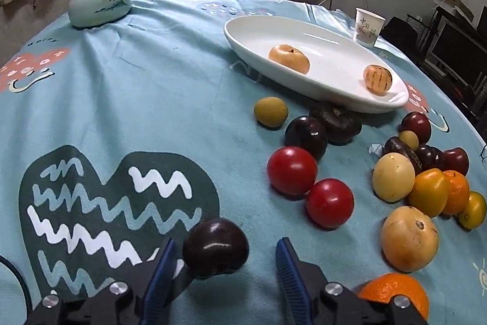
1. If the wrist camera rolled 180 degrees about its lens axis, on which side of the dark plum would the paper cup appear, left or right?
left
2. To approach the dark plum from the side away from the lidded green ceramic jar, do I come in from the left or right, in the camera view?
right
3. Of the lidded green ceramic jar or the yellow-orange fruit @ (289, 58), which one would someone be wrong to call the one on the left in this photo?
the yellow-orange fruit
4. If someone accidentally deleted half the image and the paper cup survived, which half went, right or left?
left
5. Which of the yellow-orange fruit @ (289, 58) or the dark plum could a straight wire from the camera reach using the shorter length?
the dark plum
6. If x were measured rightward from the left edge, which of the white oval plate @ (319, 71) and the image centre would have the higher x, the centre or the object?
the object
